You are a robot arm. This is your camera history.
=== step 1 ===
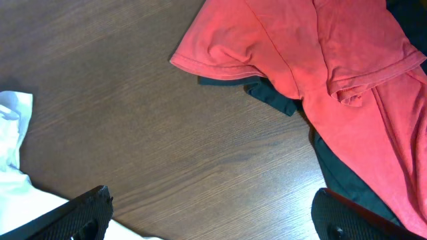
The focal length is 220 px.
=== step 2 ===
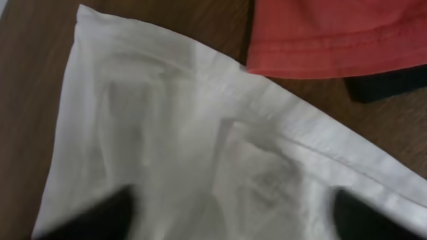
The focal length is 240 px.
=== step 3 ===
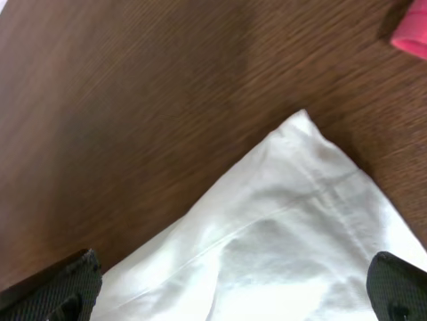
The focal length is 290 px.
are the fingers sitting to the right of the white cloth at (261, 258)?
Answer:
No.
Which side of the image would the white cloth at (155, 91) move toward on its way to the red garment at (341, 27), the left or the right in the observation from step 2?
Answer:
Right.
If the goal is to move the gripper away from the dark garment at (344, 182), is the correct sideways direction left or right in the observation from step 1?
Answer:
Left.
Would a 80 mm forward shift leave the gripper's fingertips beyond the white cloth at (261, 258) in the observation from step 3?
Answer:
Yes.
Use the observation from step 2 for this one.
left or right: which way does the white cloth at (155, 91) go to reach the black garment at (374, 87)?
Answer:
Right.
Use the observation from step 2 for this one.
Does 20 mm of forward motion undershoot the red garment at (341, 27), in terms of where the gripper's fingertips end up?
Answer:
Yes.
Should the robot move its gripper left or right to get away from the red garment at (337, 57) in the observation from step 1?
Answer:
Left.
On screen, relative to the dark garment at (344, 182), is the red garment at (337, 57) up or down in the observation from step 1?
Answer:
Up.
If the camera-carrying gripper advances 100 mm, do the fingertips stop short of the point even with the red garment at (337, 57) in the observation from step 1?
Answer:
Yes.
